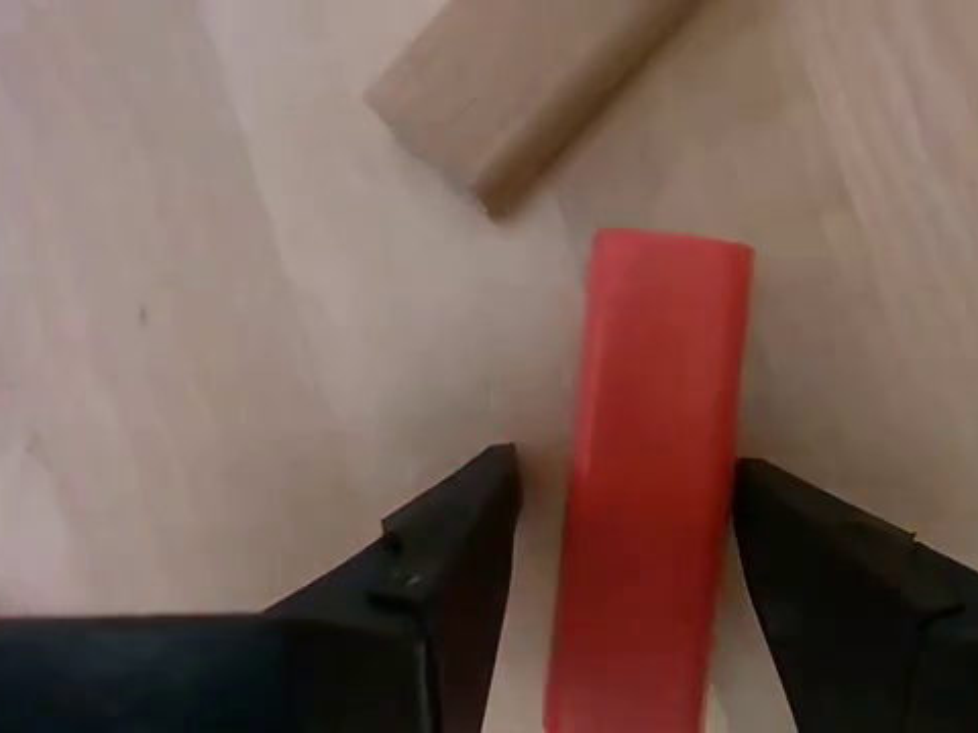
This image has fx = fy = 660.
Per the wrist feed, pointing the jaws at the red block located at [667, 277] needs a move up.
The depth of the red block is 3.6 inches.
